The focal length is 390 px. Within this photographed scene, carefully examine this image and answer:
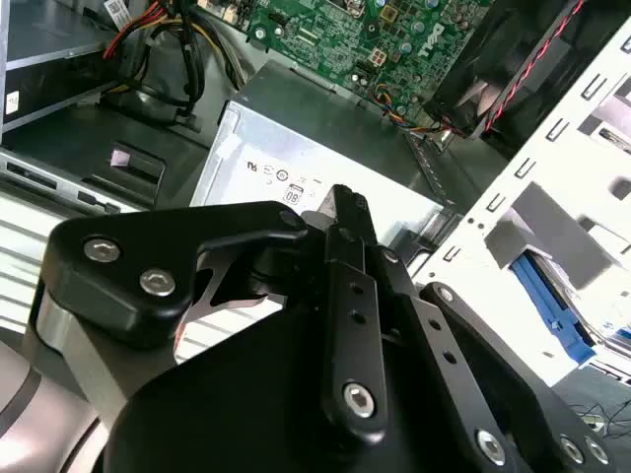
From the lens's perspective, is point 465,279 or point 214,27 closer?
point 214,27

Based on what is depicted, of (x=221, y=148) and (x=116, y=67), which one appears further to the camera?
(x=116, y=67)

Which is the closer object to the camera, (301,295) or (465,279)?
(301,295)

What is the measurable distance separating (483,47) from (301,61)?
0.466 ft

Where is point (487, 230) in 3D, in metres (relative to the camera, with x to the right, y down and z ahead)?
(0.095, -0.002, 0.213)

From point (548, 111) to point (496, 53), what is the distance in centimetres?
5.8

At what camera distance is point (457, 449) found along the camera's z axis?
0.207 ft

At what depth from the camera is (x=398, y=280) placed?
0.373 ft

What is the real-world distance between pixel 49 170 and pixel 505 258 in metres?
0.38

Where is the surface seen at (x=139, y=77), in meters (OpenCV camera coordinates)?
(-0.148, -0.133, 0.327)

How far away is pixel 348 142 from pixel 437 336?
0.545 ft

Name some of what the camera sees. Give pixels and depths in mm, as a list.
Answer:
- green motherboard [394, 40]: 303 mm
- grey power supply [325, 129]: 233 mm

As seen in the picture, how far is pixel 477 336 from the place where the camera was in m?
0.10

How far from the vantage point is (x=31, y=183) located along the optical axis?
0.21 metres

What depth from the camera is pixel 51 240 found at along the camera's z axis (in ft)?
0.23

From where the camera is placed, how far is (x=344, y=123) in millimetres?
270

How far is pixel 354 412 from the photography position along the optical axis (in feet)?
0.20

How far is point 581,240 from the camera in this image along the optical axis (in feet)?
0.96
